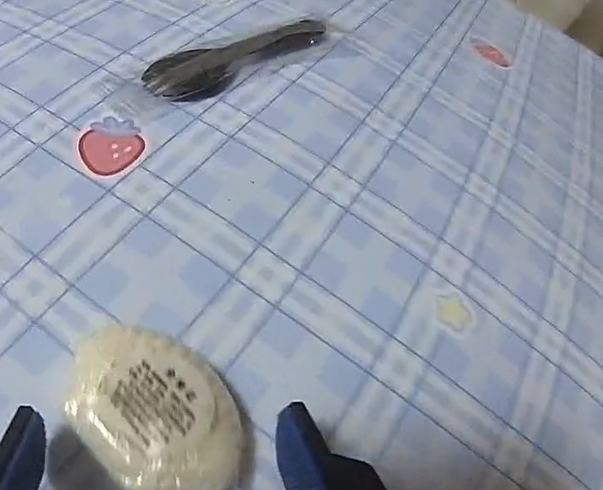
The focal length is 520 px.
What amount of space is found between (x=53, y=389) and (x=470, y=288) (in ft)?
0.47

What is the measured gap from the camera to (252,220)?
0.573ft

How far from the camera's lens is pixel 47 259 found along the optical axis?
14.5 centimetres

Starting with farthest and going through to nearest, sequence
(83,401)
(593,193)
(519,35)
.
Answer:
1. (519,35)
2. (593,193)
3. (83,401)

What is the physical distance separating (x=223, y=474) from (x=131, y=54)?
0.18 m

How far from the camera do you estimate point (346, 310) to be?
0.541ft

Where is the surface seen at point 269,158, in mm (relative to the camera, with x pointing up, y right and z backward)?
(32, -11, -194)

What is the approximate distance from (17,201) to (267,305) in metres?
0.09

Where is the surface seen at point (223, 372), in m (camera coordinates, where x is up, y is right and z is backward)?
(-0.035, -0.021, -0.141)

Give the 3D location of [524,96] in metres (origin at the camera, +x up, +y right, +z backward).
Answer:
(0.089, 0.140, -0.288)

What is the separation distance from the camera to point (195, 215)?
16.9 cm

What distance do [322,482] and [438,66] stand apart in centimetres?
24.7

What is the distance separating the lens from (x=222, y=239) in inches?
6.56

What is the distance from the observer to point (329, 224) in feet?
0.60

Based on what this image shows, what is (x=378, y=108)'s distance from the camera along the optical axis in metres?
0.23

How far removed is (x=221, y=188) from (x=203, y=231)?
0.80 inches

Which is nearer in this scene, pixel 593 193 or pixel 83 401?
pixel 83 401

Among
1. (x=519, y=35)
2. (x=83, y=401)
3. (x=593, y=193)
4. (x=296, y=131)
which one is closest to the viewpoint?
(x=83, y=401)

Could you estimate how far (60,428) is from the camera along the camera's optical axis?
0.388ft

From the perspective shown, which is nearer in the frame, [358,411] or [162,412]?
[162,412]

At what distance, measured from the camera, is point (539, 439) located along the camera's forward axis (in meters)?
0.16

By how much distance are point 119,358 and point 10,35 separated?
0.18 metres
